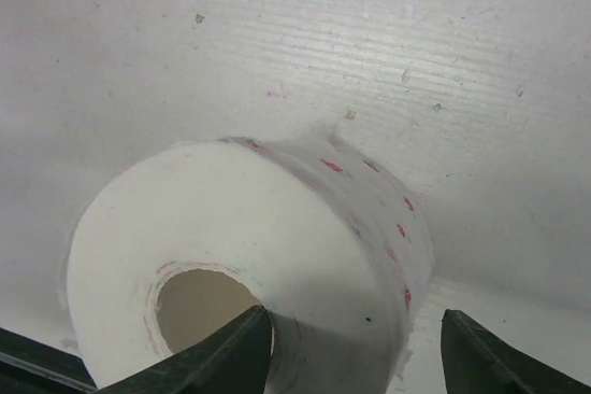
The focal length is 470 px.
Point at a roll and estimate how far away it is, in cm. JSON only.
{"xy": [240, 223], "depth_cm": 13.3}
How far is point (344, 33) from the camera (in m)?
0.225
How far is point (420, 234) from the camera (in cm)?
23.1
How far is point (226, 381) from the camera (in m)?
0.097
